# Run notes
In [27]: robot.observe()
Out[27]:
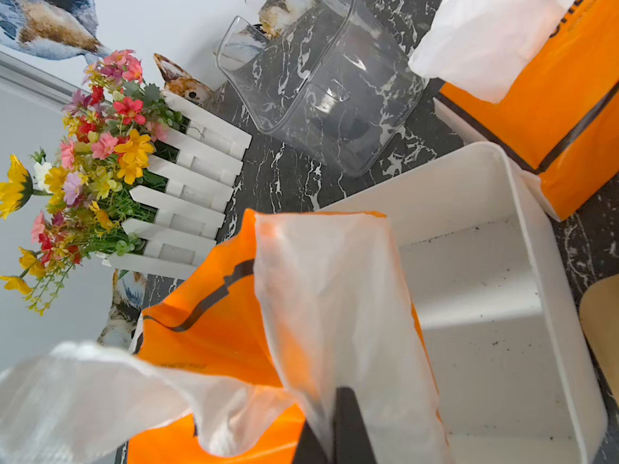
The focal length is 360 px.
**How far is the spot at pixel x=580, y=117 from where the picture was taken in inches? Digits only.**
6.0

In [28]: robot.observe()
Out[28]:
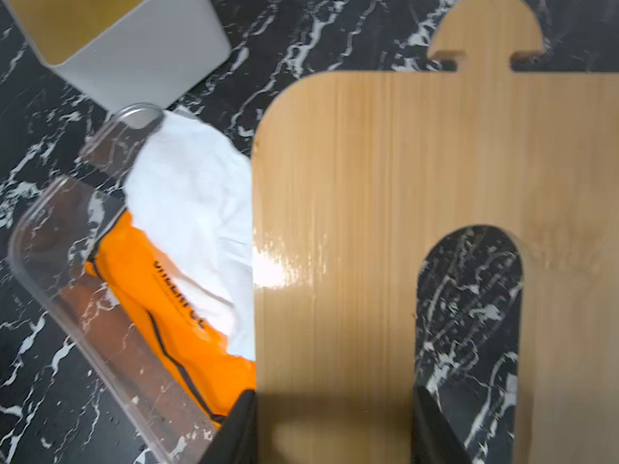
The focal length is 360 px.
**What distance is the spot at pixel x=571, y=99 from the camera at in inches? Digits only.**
3.5

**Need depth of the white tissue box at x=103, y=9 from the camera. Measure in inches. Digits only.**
10.5

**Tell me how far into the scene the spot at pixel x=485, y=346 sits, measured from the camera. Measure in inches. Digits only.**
10.0

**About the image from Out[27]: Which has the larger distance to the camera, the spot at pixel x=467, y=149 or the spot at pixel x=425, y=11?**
spot at pixel x=425, y=11

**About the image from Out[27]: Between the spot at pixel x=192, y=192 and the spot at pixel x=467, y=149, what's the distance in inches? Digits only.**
15.3

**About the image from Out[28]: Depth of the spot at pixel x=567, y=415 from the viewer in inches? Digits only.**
4.1

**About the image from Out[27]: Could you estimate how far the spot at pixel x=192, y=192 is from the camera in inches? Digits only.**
18.9

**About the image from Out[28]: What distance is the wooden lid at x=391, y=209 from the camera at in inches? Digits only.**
3.8

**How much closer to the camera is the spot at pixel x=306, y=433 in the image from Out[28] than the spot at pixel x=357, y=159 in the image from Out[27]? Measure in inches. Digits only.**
9.1

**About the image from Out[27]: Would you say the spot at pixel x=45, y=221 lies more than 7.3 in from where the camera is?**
Yes

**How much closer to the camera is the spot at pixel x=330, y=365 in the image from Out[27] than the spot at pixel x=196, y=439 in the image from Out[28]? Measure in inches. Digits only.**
4.9

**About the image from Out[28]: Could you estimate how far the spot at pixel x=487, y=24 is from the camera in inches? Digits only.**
3.4

